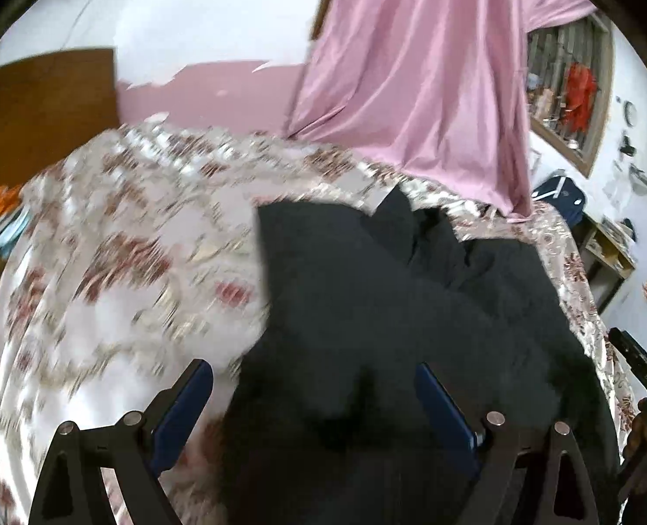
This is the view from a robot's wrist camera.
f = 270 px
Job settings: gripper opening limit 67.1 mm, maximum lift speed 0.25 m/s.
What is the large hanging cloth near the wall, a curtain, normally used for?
A curtain is normally used to cover a window or screen off a space.
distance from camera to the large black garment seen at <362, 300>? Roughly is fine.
24 cm.
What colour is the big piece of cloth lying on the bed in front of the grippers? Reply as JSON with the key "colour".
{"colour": "black"}
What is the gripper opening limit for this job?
The gripper opening limit is 67.1 mm.
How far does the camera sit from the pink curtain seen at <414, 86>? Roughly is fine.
86 cm.
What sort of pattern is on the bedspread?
A floral pattern
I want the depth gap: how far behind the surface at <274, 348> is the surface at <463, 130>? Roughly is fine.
69 cm.
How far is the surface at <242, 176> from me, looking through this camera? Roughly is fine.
47 cm.
